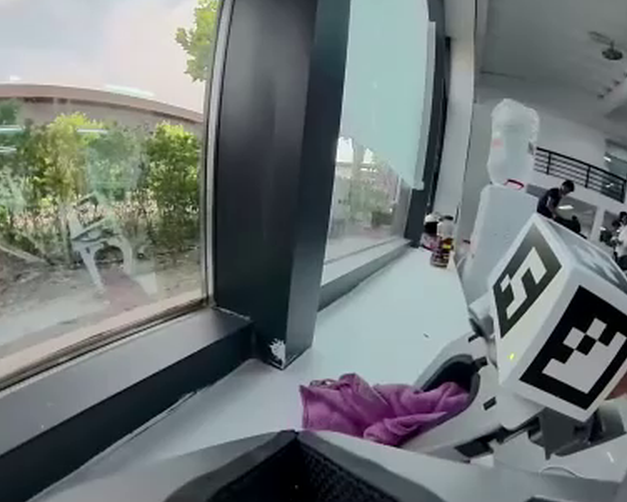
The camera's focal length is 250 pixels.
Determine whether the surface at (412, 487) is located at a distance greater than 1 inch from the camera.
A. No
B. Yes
B.
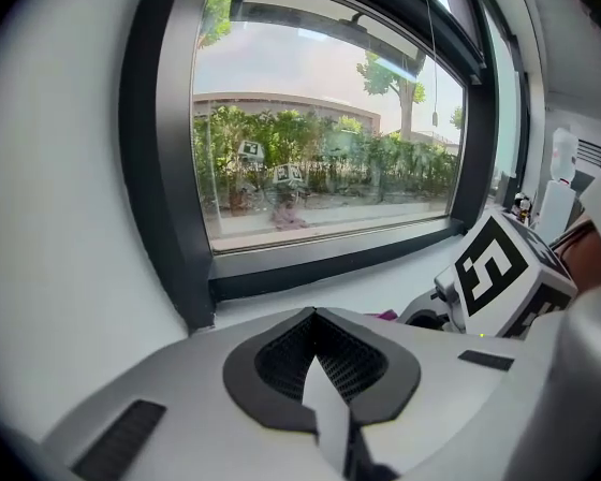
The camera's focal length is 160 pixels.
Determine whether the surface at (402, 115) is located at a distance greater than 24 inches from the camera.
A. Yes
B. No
B.
